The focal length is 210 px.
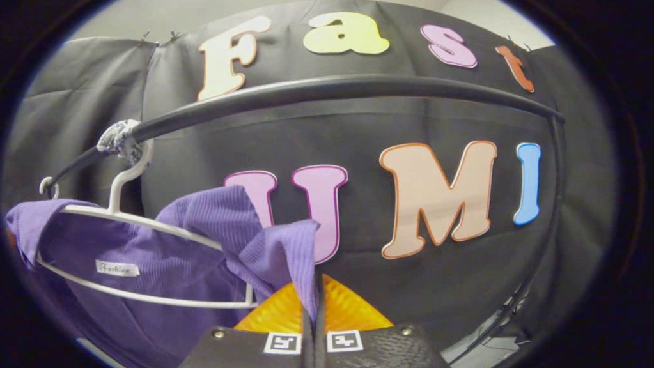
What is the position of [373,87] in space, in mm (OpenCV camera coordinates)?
(28, -66, 107)

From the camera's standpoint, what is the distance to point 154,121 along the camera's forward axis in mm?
97

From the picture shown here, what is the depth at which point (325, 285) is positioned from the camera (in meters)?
0.12

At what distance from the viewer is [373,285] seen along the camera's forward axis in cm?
47.1

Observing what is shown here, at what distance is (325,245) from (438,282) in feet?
1.19

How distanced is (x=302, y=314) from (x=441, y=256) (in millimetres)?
509

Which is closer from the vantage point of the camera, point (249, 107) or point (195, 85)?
point (249, 107)

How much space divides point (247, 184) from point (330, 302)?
1.407 ft

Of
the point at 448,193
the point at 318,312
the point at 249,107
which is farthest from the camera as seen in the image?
the point at 448,193

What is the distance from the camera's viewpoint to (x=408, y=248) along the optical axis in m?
0.45

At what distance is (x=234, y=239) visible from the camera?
137mm

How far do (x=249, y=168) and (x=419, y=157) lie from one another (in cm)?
39.7

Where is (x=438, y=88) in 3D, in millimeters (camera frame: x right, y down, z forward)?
(76, -73, 108)

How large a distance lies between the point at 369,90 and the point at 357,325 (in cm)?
14.4

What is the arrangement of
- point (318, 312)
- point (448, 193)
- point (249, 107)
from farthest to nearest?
point (448, 193), point (249, 107), point (318, 312)

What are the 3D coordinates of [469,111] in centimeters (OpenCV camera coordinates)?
(38.9, -22.5, 41.8)

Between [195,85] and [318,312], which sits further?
[195,85]

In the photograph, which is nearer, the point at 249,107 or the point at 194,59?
the point at 249,107

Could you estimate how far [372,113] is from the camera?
43.4cm

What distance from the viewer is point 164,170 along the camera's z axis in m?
0.46

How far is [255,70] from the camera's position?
1.463ft

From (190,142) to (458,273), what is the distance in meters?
0.88

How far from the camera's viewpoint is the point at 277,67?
1.463ft
